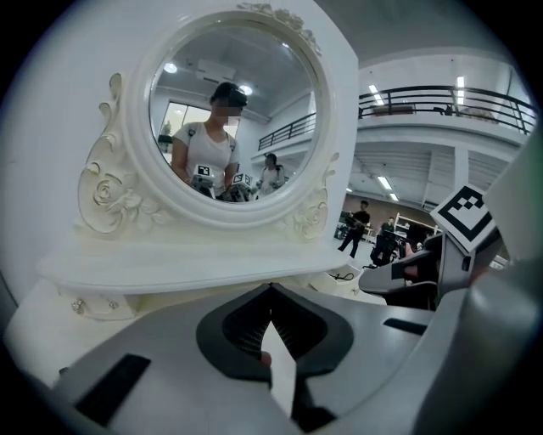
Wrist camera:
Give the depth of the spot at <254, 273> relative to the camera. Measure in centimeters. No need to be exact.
About 21 centimeters
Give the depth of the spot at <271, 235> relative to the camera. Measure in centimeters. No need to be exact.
About 35 centimeters
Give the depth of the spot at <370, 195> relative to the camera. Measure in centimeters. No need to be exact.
About 417 centimeters
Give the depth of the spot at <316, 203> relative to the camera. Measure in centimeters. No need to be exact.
About 40 centimeters
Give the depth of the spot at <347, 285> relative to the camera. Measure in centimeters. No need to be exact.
About 26 centimeters
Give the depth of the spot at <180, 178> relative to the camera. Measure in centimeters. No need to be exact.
About 20 centimeters
